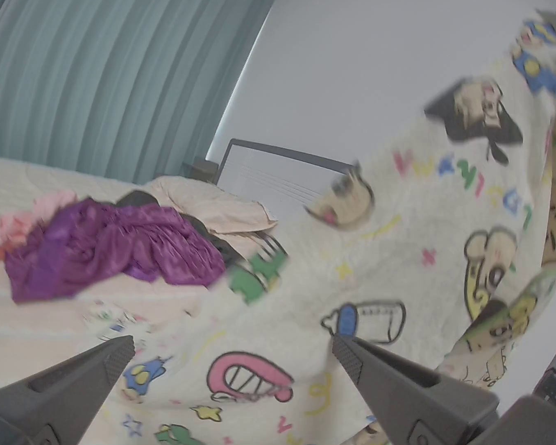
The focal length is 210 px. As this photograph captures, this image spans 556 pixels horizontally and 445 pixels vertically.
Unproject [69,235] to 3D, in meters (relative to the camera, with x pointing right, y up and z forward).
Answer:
(-0.357, -0.018, 0.256)

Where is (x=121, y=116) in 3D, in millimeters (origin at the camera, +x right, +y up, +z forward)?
(-977, 714, 1051)

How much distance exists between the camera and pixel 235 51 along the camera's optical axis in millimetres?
1406

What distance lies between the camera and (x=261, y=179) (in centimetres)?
113.5

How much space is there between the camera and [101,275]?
28.4 centimetres

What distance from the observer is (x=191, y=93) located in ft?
4.43

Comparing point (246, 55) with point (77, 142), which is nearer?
point (77, 142)

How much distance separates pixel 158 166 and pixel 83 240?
1370mm

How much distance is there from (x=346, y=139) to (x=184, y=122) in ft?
3.91

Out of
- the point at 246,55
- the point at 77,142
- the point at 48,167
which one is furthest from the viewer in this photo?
the point at 246,55

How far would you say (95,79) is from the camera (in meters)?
0.84

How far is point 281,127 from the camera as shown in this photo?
1142 mm

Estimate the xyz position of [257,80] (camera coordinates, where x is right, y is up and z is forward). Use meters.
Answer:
(-0.103, 1.014, 1.354)

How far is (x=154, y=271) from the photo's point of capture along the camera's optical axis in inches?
15.30

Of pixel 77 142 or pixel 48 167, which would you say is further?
pixel 77 142

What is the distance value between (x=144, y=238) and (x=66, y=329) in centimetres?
23.8

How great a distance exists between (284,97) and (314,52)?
0.33 meters

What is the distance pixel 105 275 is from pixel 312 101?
114.9cm

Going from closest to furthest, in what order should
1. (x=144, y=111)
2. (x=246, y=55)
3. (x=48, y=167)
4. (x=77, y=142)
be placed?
(x=48, y=167)
(x=77, y=142)
(x=144, y=111)
(x=246, y=55)

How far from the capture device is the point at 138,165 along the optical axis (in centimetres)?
128.9

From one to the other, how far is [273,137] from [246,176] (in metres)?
0.27

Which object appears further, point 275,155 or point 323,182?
point 275,155

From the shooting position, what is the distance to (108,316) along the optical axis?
0.24 m
